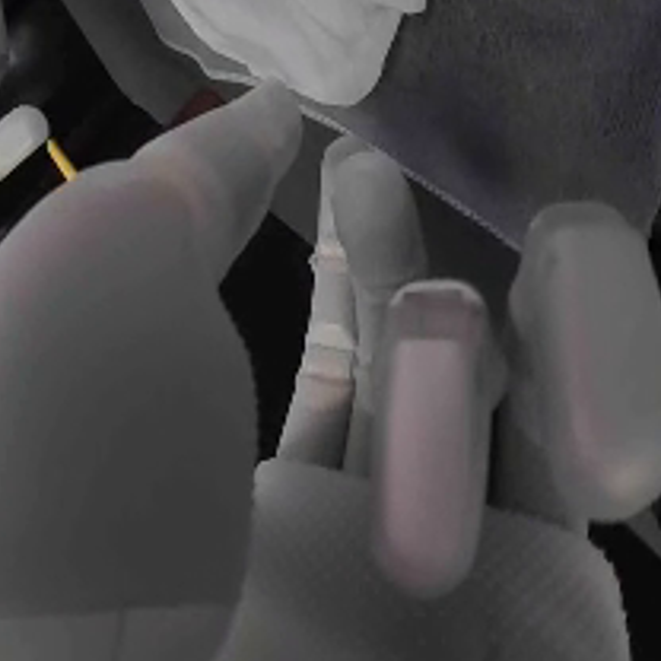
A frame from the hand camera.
> Can you see whether pixel (338, 115) or pixel (570, 42) is farther from the camera?
Pixel (338, 115) is further away.
> How much extra depth does pixel (182, 14) have over pixel (427, 141)?
5.0 cm behind.
> Compared to pixel (519, 46), how much farther from the lens is pixel (138, 33)?
20.0 cm.
> How far is pixel (427, 141) from pixel (570, 42)?
Approximately 6.8 cm.
> Range to pixel (630, 128)?
I'd say 8.6 cm.
